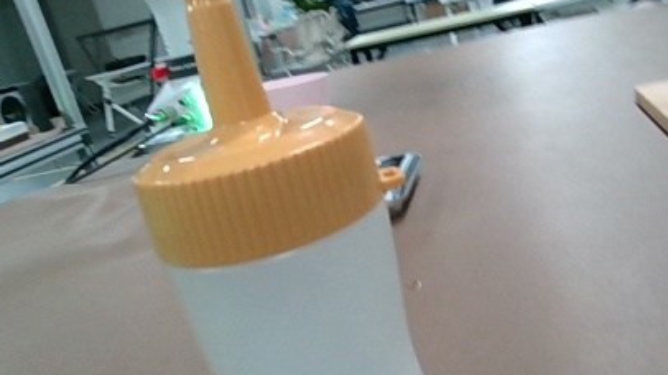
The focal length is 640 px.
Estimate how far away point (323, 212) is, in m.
0.123
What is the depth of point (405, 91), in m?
1.147
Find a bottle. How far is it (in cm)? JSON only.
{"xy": [267, 216], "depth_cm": 12.0}
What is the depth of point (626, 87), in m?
0.805
